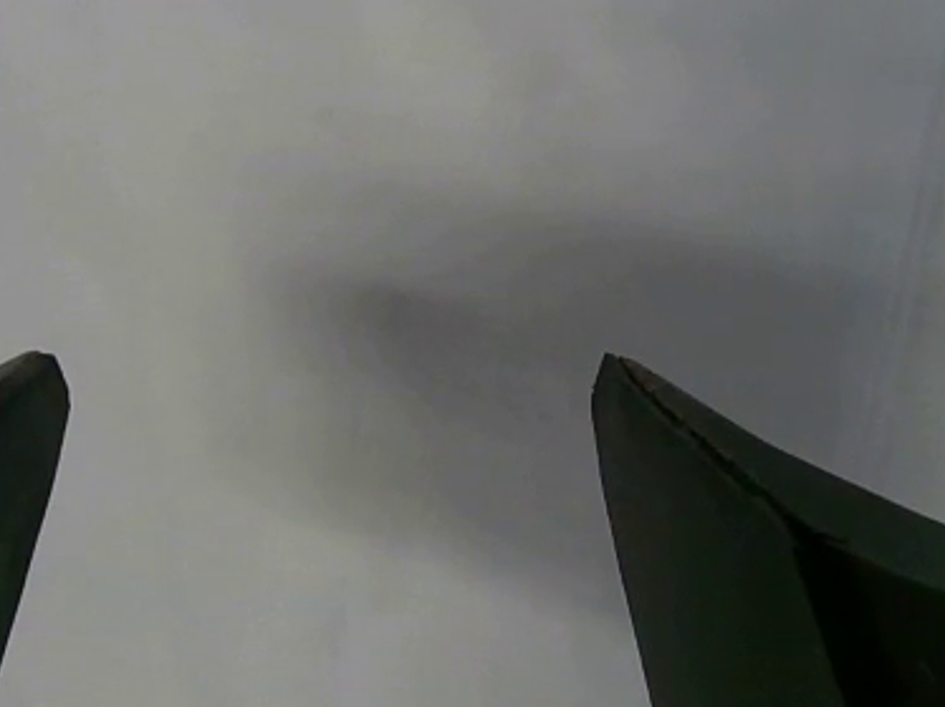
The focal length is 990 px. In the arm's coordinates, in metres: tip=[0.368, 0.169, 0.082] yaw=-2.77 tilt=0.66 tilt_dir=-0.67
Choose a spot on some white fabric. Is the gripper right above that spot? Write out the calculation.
White fabric: pixel (332, 44)
Where the gripper would land: (458, 250)
Offset right in the picture ≈ -0.028 m
Offset up in the picture ≈ 0.042 m
Picture right, in the arm's axes = (cos(yaw), sin(yaw)) = (cos(-2.77), sin(-2.77)) = (-0.932, -0.363)
Picture up, in the arm's axes = (-sin(yaw), cos(yaw)) = (0.363, -0.932)
Move = offset right × picture right + offset up × picture up = -0.028 × (-0.932, -0.363) + 0.042 × (0.363, -0.932) = (0.041, -0.029) m
New position = tip + move = (0.368, 0.169) + (0.041, -0.029) = (0.409, 0.140) m
Distance to move = √(0.041² + (-0.029)²) = 0.050 m
Lined up (within 0.02 m)? 0.050 ≥ 0.02, so no
